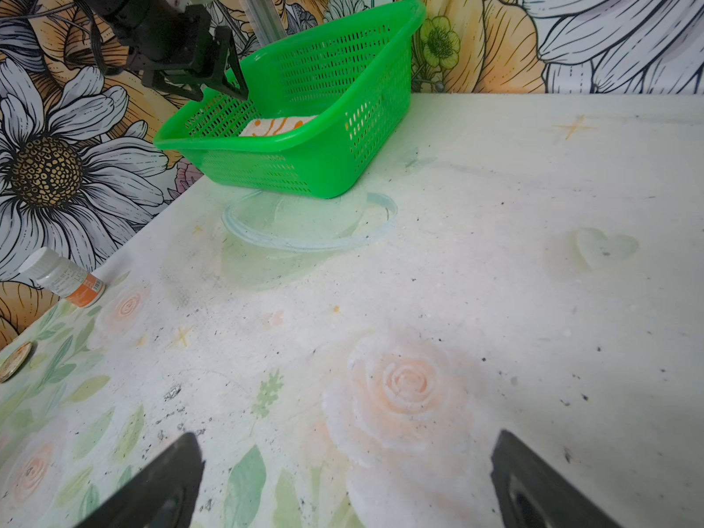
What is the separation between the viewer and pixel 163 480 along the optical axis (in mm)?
70

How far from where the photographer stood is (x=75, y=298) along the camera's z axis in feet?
1.325

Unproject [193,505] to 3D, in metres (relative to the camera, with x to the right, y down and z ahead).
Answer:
(-0.047, 0.067, 0.083)

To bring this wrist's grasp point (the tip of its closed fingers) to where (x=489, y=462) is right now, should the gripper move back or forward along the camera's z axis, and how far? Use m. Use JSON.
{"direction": "forward", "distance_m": 0.063}

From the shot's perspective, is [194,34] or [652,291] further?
[194,34]

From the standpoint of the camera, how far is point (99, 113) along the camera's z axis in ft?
1.566

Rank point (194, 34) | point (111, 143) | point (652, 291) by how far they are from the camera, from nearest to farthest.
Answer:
point (652, 291)
point (194, 34)
point (111, 143)

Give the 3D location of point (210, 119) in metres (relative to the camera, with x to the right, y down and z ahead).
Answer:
(-0.244, -0.231, 0.515)

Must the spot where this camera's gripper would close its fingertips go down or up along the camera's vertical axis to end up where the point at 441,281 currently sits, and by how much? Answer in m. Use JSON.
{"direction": "up", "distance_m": 0.041}

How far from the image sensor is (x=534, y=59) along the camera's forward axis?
0.348m

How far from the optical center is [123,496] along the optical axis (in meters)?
0.063

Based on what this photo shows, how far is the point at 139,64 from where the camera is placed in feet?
1.133

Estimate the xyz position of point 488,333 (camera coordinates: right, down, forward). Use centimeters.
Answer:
(9.0, 4.4, 19.6)

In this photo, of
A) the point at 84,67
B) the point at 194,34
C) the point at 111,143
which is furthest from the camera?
the point at 111,143

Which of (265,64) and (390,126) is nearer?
(390,126)

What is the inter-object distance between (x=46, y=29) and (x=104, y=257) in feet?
1.047

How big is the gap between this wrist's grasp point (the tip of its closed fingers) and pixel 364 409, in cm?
11.0

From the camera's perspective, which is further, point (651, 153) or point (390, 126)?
point (390, 126)

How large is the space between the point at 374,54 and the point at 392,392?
42.0cm

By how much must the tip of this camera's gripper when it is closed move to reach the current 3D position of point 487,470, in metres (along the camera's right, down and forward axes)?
(0.075, 0.047, 0.061)

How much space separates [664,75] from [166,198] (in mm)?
713

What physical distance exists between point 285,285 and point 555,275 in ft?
0.738

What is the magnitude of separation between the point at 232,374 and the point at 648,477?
26.9 centimetres

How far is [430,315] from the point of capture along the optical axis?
0.719ft

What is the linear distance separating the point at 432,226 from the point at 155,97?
1.762 ft

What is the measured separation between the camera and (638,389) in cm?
15.2

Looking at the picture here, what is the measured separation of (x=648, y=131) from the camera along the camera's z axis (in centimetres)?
25.0
